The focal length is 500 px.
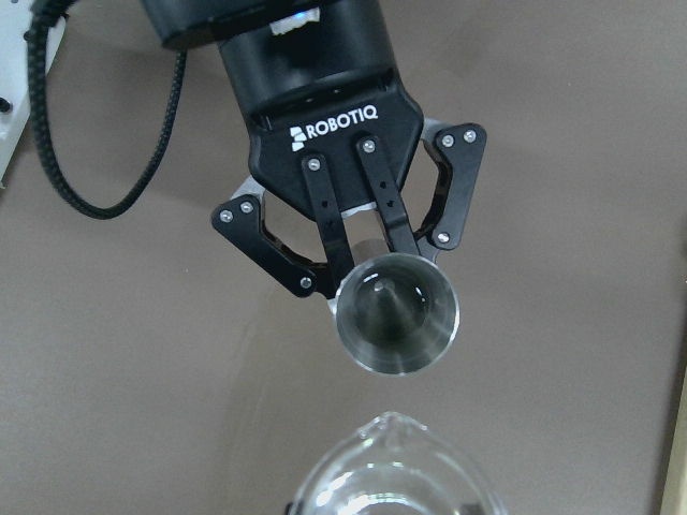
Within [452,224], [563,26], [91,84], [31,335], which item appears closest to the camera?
[452,224]

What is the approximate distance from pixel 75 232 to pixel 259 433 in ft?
0.694

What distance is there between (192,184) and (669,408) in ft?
1.371

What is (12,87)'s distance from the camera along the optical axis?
37.5 centimetres

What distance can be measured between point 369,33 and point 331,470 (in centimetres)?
30.2

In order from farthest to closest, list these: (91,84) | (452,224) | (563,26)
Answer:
(563,26), (91,84), (452,224)

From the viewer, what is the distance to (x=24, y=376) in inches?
14.63

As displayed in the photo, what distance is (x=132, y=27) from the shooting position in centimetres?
41.2

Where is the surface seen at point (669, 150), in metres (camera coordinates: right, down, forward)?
(0.275, -0.089, 0.420)

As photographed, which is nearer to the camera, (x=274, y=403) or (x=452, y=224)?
(x=452, y=224)

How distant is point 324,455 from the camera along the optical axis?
37.4cm

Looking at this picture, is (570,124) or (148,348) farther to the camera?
(570,124)

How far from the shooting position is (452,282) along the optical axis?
1.300 ft

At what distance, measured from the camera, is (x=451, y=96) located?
41.7cm

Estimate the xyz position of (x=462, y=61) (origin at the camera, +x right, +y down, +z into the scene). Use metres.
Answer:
(0.100, -0.165, 0.422)

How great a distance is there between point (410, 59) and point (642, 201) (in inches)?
8.94

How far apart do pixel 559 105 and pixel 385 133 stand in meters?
0.272

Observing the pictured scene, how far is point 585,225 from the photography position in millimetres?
408

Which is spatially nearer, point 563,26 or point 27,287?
point 27,287

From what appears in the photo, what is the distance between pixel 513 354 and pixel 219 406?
0.757 ft

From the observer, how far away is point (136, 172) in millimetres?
396

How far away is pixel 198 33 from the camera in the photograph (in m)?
0.135

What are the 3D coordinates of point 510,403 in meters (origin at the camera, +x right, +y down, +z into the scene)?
(0.129, 0.115, 0.386)
